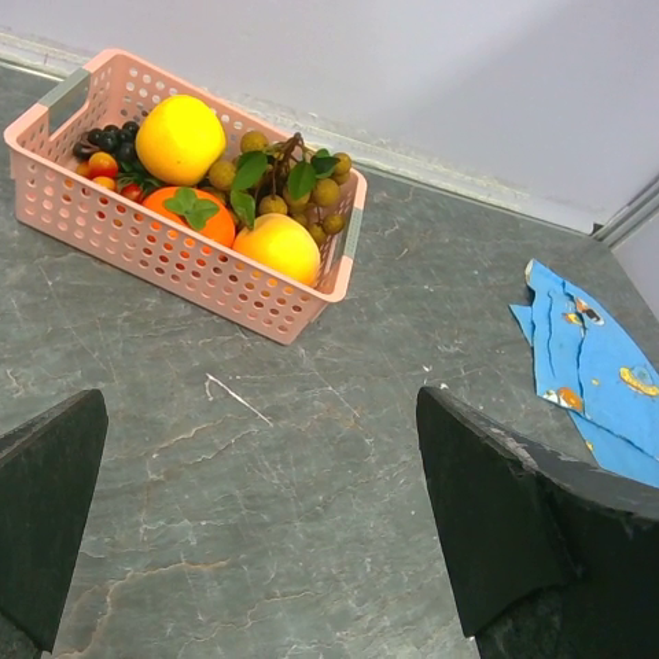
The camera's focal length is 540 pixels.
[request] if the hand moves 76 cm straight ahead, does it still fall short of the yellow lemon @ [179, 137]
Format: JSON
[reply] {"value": false}
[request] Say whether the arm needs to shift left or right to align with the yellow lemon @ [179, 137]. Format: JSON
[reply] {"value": "left"}
